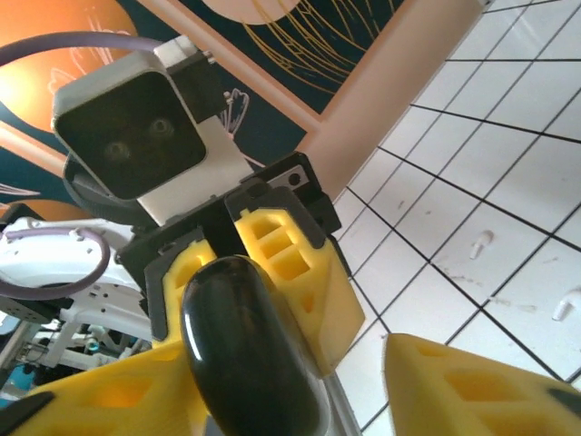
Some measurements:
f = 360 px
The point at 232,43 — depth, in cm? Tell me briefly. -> The z-distance from the camera to the point at 232,43 is 66 centimetres.
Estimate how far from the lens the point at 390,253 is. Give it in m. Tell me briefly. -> The distance from the camera to the point at 390,253 is 0.53 metres.
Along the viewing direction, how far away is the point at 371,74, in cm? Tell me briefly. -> From the lens, the point at 371,74 is about 74 centimetres away.
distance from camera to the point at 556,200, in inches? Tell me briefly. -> The point at 556,200 has a depth from the camera of 14 inches.
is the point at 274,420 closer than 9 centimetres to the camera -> yes
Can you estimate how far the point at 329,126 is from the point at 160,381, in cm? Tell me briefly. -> The Euclidean distance from the point at 160,381 to the point at 329,126 measures 74 centimetres.
